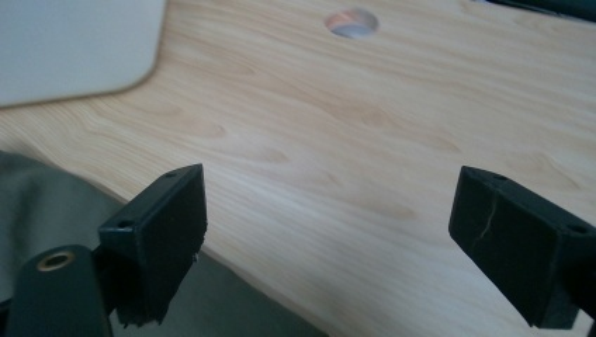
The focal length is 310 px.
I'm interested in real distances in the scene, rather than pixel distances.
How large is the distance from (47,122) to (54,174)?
7.8cm

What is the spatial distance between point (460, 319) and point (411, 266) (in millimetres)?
31

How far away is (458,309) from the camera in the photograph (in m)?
0.144

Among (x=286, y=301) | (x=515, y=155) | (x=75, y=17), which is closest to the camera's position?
(x=286, y=301)

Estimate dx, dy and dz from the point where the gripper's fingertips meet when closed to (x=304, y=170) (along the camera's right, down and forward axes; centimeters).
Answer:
(-0.5, -0.5, 7.9)

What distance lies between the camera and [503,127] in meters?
0.205

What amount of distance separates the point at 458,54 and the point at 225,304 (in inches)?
10.00

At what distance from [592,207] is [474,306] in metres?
0.096

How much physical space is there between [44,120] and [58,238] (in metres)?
0.125

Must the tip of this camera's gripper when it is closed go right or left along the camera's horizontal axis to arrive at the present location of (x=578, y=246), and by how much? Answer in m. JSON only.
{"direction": "right", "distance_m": 0.046}

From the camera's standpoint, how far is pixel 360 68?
9.63 inches

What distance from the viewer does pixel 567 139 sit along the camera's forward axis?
197 millimetres

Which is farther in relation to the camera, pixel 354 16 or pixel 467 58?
pixel 354 16

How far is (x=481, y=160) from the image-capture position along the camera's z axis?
19.1 cm

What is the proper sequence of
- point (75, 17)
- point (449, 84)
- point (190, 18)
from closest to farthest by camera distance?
point (449, 84), point (75, 17), point (190, 18)

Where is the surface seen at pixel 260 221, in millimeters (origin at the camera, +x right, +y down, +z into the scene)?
(-21, 30, 174)

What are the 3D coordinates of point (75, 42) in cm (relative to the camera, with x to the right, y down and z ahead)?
(-18.6, -10.5, 25.3)

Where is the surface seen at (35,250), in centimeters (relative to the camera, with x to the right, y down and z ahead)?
(-12.9, 4.1, 14.9)

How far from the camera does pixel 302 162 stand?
0.640ft

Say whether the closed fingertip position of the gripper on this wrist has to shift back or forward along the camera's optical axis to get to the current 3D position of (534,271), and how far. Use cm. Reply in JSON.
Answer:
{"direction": "back", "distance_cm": 4.7}

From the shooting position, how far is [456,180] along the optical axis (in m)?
0.184

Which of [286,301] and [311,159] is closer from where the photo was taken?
[286,301]

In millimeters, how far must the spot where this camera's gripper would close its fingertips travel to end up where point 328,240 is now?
63

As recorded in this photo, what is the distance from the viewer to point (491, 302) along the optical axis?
14.5 cm

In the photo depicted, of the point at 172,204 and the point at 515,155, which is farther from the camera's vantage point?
the point at 515,155

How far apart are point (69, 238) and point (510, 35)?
1.153ft

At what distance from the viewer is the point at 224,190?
0.186m
